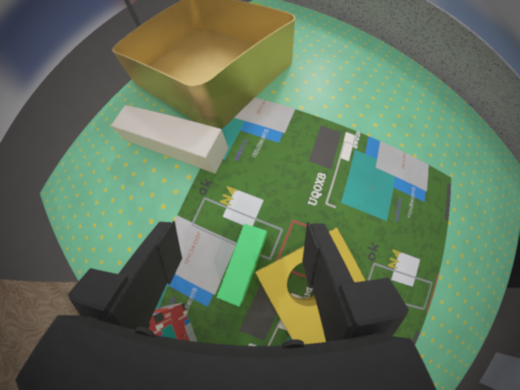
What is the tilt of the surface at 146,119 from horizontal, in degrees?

0

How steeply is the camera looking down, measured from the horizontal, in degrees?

73

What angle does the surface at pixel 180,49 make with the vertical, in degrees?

90

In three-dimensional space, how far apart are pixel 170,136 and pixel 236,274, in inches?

7

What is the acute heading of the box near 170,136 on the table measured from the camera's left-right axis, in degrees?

23

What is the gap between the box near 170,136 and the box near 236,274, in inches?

3

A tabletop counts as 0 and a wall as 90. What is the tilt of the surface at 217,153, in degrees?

90

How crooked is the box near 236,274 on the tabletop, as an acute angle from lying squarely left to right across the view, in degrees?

70

